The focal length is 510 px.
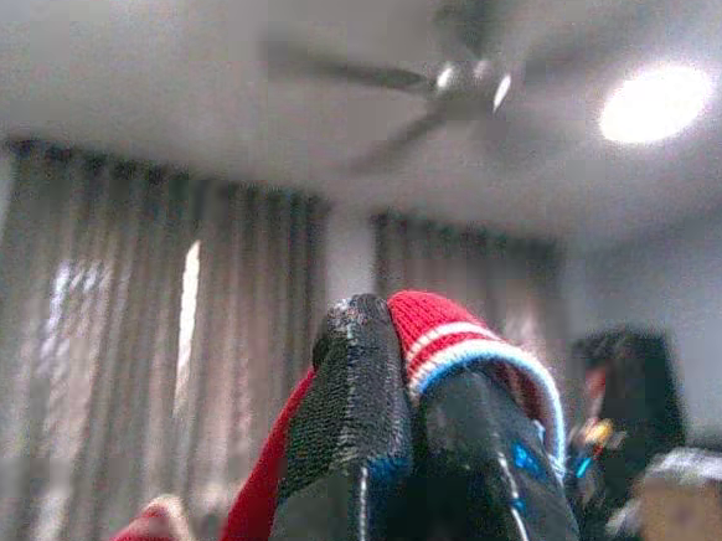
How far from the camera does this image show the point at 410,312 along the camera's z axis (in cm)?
7.9

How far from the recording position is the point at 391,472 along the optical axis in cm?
5.4

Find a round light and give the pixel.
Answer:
(656, 102)

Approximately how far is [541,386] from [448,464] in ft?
0.08

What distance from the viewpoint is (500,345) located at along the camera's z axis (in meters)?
0.07

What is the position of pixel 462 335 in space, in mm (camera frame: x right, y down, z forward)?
(14, 9, 71)

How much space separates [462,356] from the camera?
66 millimetres

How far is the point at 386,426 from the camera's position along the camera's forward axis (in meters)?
0.06

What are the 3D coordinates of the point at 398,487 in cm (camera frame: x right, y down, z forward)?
(0.4, 2.4, 5.5)

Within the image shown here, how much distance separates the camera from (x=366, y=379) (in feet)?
0.20

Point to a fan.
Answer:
(448,87)

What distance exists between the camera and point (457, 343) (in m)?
0.07

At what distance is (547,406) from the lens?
0.07m
